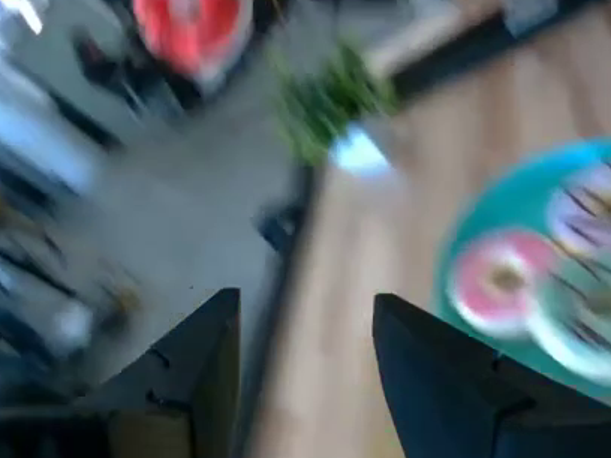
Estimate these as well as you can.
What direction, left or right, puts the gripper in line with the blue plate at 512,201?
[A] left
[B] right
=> [B] right
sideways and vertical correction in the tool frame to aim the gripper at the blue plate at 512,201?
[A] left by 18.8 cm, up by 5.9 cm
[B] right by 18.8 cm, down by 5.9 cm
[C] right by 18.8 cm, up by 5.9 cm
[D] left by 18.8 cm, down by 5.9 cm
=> [B] right by 18.8 cm, down by 5.9 cm
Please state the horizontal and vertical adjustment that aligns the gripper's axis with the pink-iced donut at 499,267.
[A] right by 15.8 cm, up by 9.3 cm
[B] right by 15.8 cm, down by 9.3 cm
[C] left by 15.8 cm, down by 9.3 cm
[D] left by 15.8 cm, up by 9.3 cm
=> [B] right by 15.8 cm, down by 9.3 cm
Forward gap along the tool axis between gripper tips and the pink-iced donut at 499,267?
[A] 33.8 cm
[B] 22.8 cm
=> [B] 22.8 cm
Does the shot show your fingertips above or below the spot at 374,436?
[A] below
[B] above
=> [B] above
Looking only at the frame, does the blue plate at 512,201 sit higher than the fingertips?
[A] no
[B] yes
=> [B] yes
